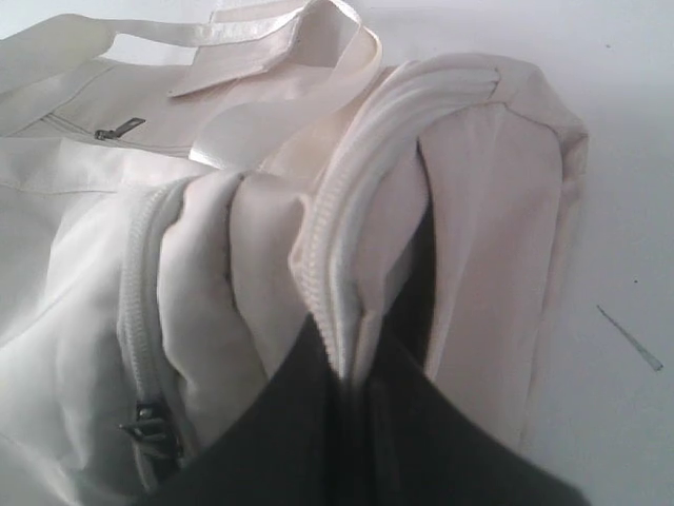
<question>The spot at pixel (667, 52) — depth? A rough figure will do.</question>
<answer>279 millimeters</answer>
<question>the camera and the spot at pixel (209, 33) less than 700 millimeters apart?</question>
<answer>yes</answer>
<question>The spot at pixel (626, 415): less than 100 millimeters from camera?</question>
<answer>no</answer>
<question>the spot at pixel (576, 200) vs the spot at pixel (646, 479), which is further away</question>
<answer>the spot at pixel (576, 200)</answer>
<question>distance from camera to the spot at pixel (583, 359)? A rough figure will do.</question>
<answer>245 millimeters</answer>
